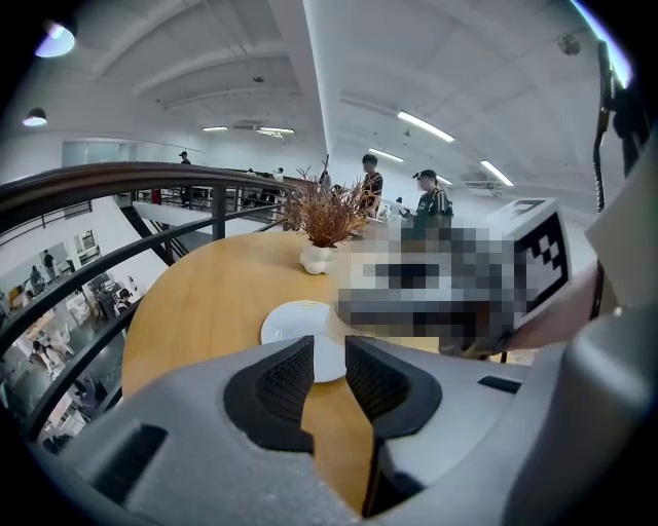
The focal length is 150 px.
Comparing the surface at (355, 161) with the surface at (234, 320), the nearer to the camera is the surface at (234, 320).
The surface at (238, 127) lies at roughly 399.4 centimetres from the camera.
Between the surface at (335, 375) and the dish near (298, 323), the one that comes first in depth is the surface at (335, 375).
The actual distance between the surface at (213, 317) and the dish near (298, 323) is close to 13.8 centimetres.
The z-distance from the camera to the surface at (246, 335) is 19.9 centimetres.
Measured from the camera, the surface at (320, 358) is 19.0 centimetres away.
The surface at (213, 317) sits 20.3 centimetres from the camera.
